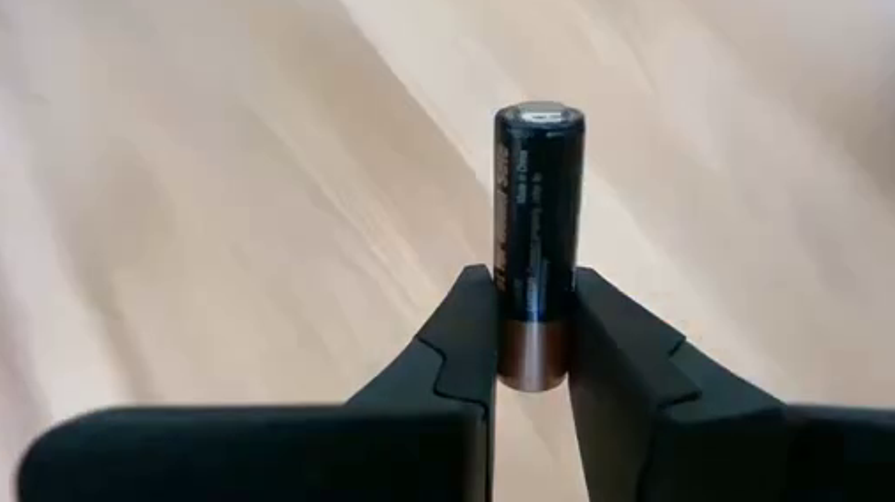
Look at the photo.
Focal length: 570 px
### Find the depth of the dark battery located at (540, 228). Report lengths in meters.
approx. 0.086 m

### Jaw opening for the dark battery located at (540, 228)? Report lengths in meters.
approx. 0.012 m

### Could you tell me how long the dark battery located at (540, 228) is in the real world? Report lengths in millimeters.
approx. 46 mm

